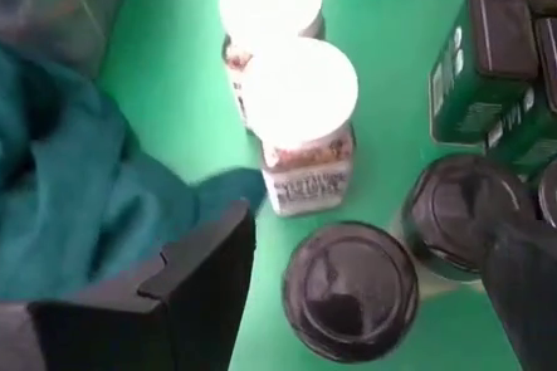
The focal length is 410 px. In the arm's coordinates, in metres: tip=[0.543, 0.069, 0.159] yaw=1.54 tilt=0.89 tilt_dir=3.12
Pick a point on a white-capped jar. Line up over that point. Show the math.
White-capped jar: pixel (299, 87)
Going straight down, the gripper lands at: (357, 251)
Error right in the image ≈ -0.020 m
Error up in the image ≈ 0.060 m
Image right, in the arm's axes = (cos(yaw), sin(yaw)) = (cos(1.54), sin(1.54)) = (0.031, 1.000)
Image up, in the arm's axes = (-sin(yaw), cos(yaw)) = (-1.000, 0.031)
Move = error right × image right + error up × image up = -0.020 × (0.031, 1.000) + 0.060 × (-1.000, 0.031) = (-0.061, -0.018) m
Goal = tip + move = (0.543, 0.069) + (-0.061, -0.018) = (0.482, 0.051) m
Distance to move = √((-0.061)² + (-0.018)²) = 0.064 m
Lined up to begin with (within 0.02 m)? 0.064 ≥ 0.02, so no
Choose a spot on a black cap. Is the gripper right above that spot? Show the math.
Black cap: pixel (350, 289)
Going straight down, the gripper lands at: (357, 251)
Error right in the image ≈ -0.003 m
Error up in the image ≈ -0.012 m
Image right, in the arm's axes = (cos(yaw), sin(yaw)) = (cos(1.54), sin(1.54)) = (0.031, 1.000)
Image up, in the arm's axes = (-sin(yaw), cos(yaw)) = (-1.000, 0.031)
Move = error right × image right + error up × image up = -0.003 × (0.031, 1.000) + (-0.012) × (-1.000, 0.031) = (0.012, -0.003) m
Goal = tip + move = (0.543, 0.069) + (0.012, -0.003) = (0.555, 0.066) m
Distance to move = √(0.012² + (-0.003)²) = 0.012 m
Lined up (within 0.02 m)? 0.012 < 0.02, so yes
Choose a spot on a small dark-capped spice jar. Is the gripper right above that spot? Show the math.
Small dark-capped spice jar: pixel (467, 195)
Going straight down, the gripper lands at: (357, 251)
Error right in the image ≈ 0.039 m
Error up in the image ≈ 0.020 m
Image right, in the arm's axes = (cos(yaw), sin(yaw)) = (cos(1.54), sin(1.54)) = (0.031, 1.000)
Image up, in the arm's axes = (-sin(yaw), cos(yaw)) = (-1.000, 0.031)
Move = error right × image right + error up × image up = 0.039 × (0.031, 1.000) + 0.020 × (-1.000, 0.031) = (-0.019, 0.040) m
Goal = tip + move = (0.543, 0.069) + (-0.019, 0.040) = (0.524, 0.109) m
Distance to move = √((-0.019)² + 0.040²) = 0.044 m
Lined up (within 0.02 m)? 0.044 ≥ 0.02, so no
